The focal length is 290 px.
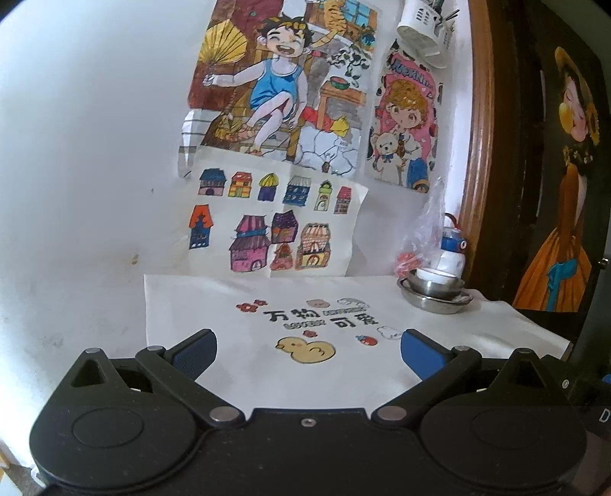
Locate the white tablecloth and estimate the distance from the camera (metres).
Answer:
[214,305], 0.412 metres

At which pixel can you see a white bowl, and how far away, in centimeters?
(434,275), 52.9 centimeters

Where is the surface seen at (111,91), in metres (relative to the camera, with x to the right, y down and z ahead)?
(-0.331, -0.289, 0.329)

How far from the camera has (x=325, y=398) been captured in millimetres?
256

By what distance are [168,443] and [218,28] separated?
59.0cm

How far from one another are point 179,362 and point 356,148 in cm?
60.5

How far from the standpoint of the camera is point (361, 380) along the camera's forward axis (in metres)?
0.292

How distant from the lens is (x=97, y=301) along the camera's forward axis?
42.1 centimetres

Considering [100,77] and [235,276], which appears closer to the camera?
[100,77]

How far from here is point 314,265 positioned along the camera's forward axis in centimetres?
63.2

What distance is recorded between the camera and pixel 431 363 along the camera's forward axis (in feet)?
0.352

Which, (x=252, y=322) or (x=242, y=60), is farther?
(x=242, y=60)

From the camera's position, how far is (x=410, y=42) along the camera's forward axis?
22.47 inches

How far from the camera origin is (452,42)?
2.045ft

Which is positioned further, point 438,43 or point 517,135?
point 517,135

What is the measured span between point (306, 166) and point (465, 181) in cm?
51.0

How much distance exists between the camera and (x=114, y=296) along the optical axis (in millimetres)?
436

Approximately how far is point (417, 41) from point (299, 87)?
0.408 meters

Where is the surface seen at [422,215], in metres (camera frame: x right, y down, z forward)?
(0.286, -0.118, 0.672)
